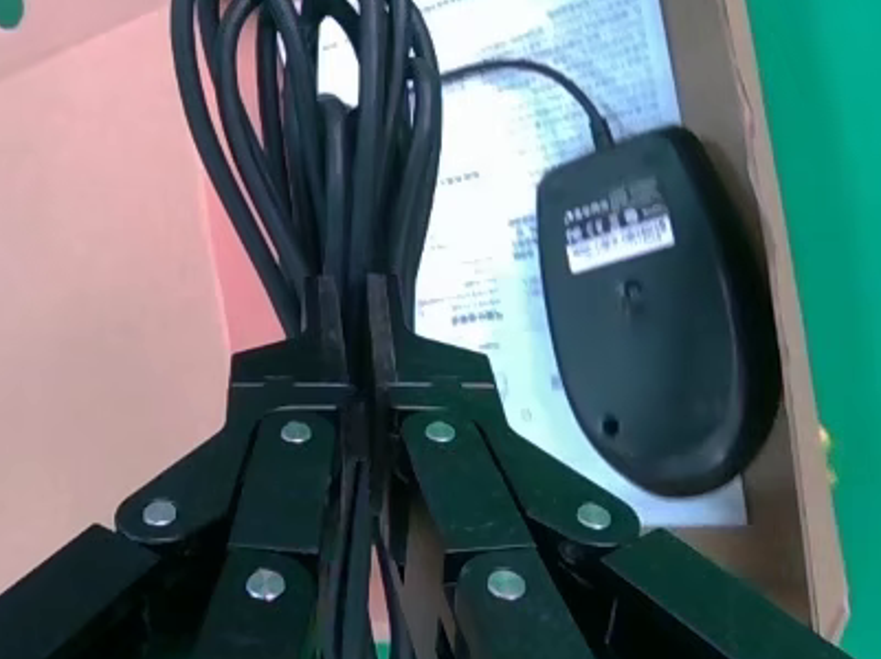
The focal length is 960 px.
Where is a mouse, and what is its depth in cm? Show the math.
Position in the image: (653, 310)
Edges: (620, 139), (699, 495)
Size in the image = √((699 - 620)² + (495 - 139)²) = 365 px
Physical size ≈ 10.1 cm
Distance from the camera = focal length · physical size / size in the image = 960 · 10.1 / 365 = 26.6 cm
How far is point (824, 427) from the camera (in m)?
0.27
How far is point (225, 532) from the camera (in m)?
0.11
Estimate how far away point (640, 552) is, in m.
0.10
